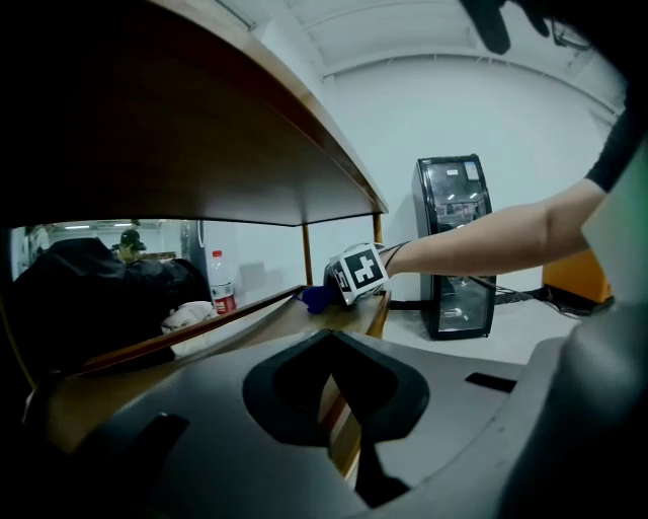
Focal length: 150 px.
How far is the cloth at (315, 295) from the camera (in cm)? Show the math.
Physical size ≈ 6.0 cm
Opposite edges: (309, 288), (327, 307)
Size in pixels = √((327 - 309)² + (307 - 288)²) = 26 px
Depth = focal length · physical size / size in pixels = 150 · 6.0 / 26 = 34.6 cm
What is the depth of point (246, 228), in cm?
43.9
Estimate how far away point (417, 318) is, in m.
1.010
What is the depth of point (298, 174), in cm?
13.1
